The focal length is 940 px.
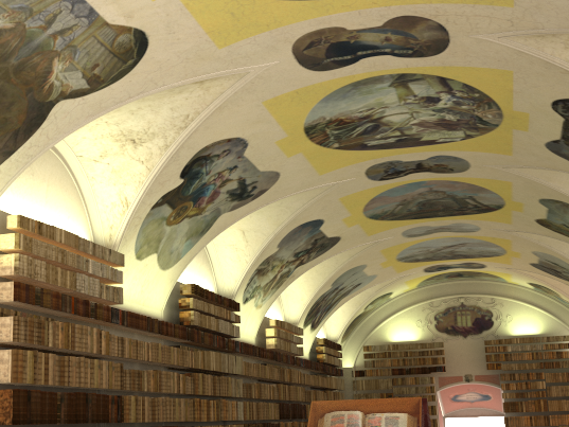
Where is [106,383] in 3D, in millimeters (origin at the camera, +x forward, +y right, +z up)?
(15789, -3013, -2869)

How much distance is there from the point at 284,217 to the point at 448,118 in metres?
6.28

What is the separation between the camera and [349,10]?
1355cm

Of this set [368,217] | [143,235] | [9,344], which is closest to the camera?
[9,344]

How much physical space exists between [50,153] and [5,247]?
3.05 m

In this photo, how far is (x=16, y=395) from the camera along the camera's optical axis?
12.8 meters

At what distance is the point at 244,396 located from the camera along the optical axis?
2416 centimetres

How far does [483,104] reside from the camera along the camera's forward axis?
57.3ft

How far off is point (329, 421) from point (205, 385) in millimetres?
10909

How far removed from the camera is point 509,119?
1806cm

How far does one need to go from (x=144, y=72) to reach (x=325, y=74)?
3568 mm

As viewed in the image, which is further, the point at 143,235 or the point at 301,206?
the point at 301,206

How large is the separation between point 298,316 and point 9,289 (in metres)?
19.7

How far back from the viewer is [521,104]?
17029 mm

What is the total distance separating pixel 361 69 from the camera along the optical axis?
15873 mm

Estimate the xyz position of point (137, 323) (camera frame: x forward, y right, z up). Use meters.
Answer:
(17.37, -2.74, -2.05)

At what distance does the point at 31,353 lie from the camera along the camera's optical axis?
13263 millimetres

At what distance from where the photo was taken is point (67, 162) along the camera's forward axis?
16.5 meters

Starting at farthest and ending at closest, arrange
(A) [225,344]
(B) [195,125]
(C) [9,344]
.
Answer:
(A) [225,344]
(B) [195,125]
(C) [9,344]

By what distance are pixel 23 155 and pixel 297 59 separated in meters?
4.64

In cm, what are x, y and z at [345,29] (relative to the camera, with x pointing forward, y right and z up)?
(1421, 92, 278)

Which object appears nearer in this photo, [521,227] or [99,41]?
[99,41]

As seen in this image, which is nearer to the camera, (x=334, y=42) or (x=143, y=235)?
(x=334, y=42)
